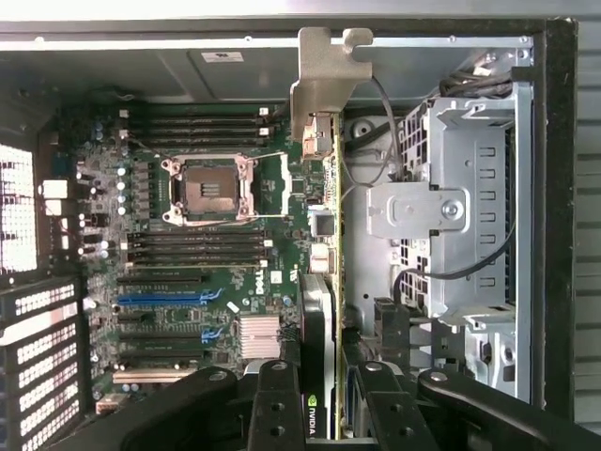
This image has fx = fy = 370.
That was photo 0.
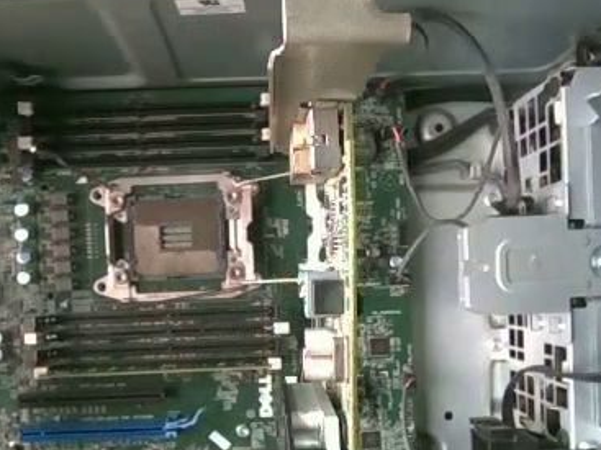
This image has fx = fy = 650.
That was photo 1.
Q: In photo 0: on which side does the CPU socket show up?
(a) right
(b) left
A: (b)
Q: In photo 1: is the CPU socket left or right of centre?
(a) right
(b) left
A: (b)
